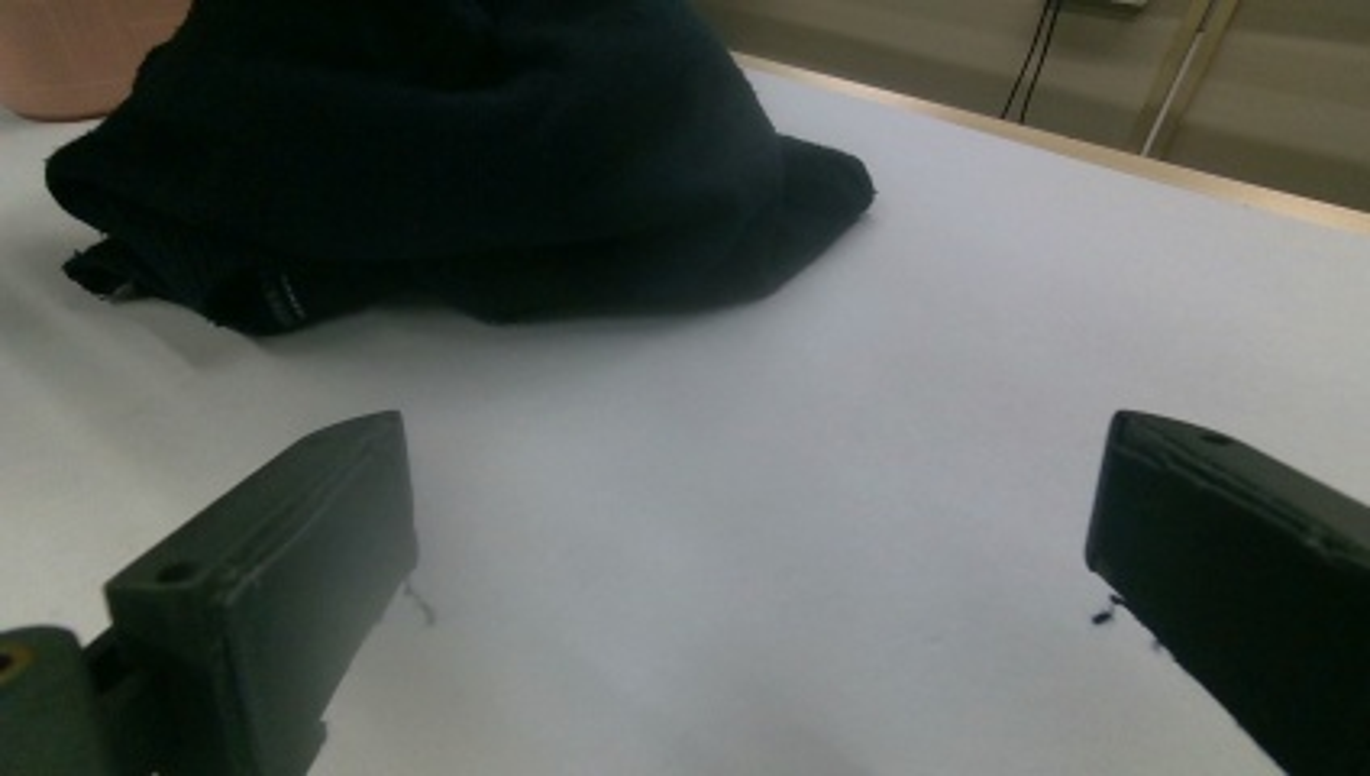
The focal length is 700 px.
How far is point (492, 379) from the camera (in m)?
0.213
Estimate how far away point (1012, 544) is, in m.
0.173
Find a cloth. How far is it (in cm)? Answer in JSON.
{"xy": [450, 147], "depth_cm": 19.9}
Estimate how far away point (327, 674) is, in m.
0.073
